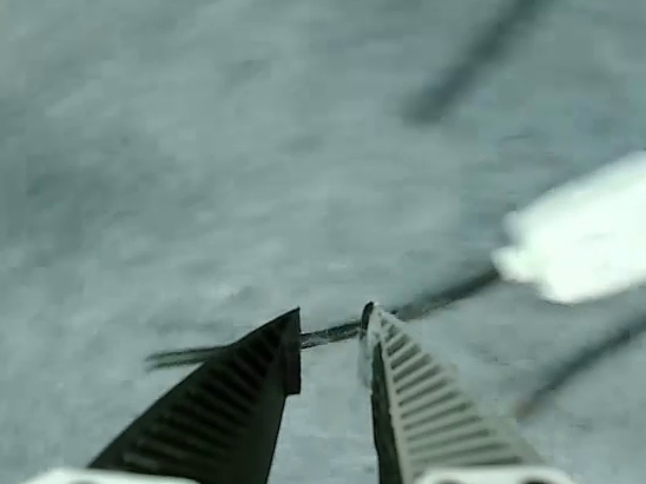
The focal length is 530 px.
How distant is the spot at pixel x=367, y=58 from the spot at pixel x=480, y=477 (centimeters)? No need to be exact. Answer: ~11 centimeters
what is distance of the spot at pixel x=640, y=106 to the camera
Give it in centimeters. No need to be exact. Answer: 16 centimeters.
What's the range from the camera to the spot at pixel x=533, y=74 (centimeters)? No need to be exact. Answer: Somewhere near 15 centimeters.
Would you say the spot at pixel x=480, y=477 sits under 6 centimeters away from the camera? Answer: no
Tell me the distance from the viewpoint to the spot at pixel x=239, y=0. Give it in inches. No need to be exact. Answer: Somewhere near 6 inches.
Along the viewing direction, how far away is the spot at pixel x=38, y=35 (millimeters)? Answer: Close to 147 millimeters.
